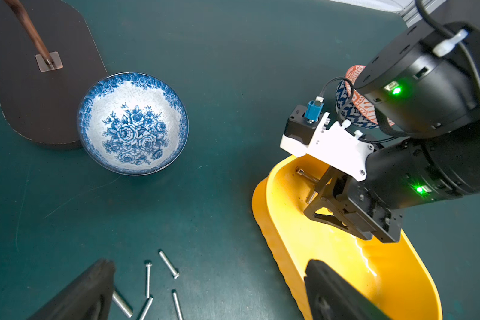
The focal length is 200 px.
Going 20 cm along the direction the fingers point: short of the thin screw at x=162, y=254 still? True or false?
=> false
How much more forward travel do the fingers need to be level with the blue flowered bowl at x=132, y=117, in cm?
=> Around 19.6 cm to go.
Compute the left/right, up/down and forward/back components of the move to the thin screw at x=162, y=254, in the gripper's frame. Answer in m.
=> Shift 0.056 m left, 0.111 m down and 0.100 m forward.
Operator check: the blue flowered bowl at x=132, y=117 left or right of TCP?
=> Left, that's it.
